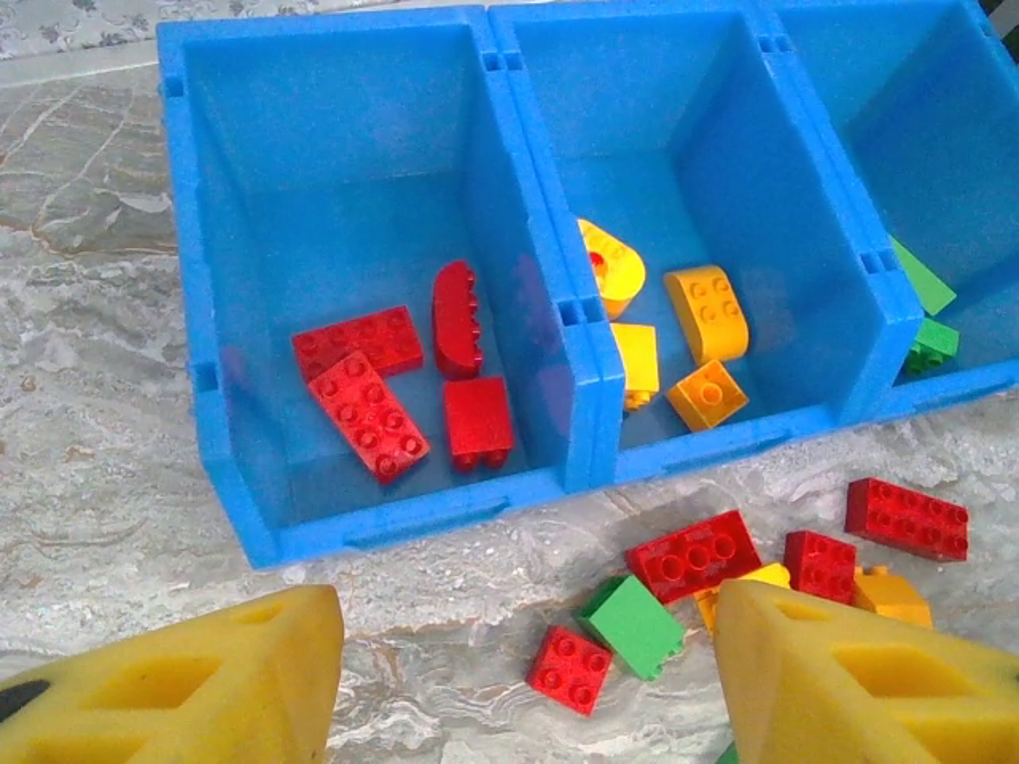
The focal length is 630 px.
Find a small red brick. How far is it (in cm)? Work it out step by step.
Pixel: (569, 669)
Edges: (536, 652), (602, 685)
Size in pixels = √((602 - 536)² + (685 - 652)²) = 74 px
Actual size ≈ 3.5 cm
Depth = focal length · actual size / size in pixels = 630 · 3.5 / 74 = 29.8 cm
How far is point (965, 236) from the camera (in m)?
0.40
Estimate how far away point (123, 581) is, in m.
0.30
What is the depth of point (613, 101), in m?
0.38
